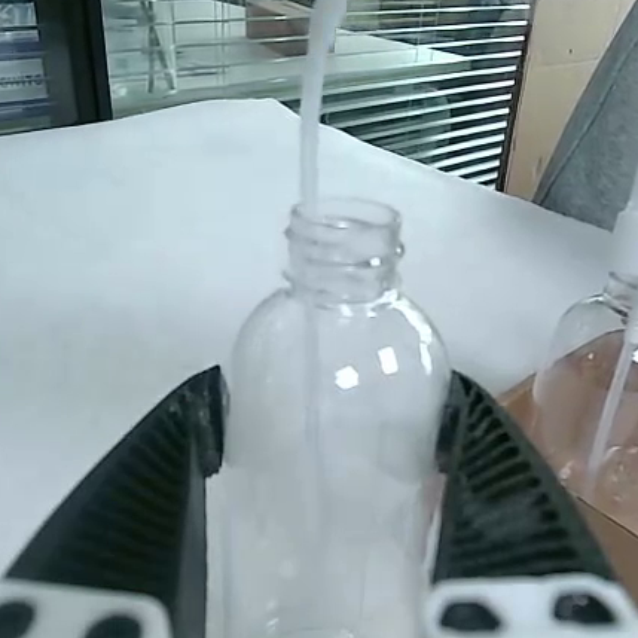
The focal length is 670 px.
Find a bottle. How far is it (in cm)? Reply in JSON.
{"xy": [341, 371], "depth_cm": 12.5}
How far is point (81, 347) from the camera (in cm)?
32.3
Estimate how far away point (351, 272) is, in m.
0.12
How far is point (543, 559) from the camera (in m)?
0.09
